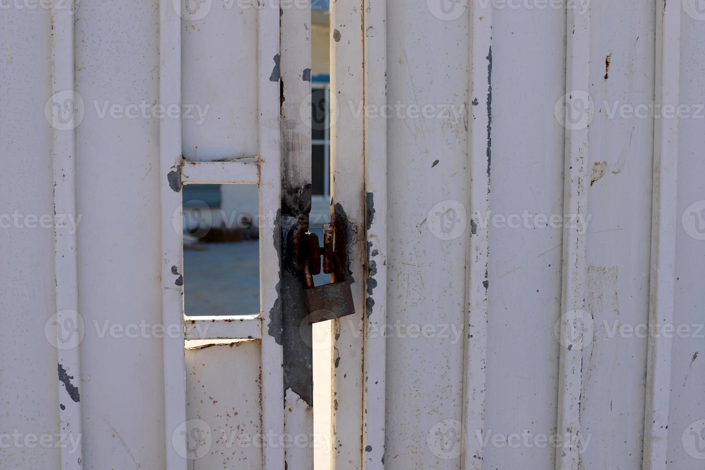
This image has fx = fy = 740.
The picture puts the rusty padlock at a depth of 81.1 cm.
The picture puts the point at (395, 304) at a depth of 87.1 cm.
The point at (535, 242) sits 89.0 cm from the camera.
The estimated depth of the point at (534, 195) from the camera is 88.7 cm.
The direct distance between the point at (563, 150) and the point at (395, 304) works out to 27.3 cm.
From where the picture was taken, the point at (563, 150) is about 88.7 cm away.
In the real scene, the point at (535, 242) and the rusty padlock seen at (332, 292) are separated by 26.0 cm, point to point.
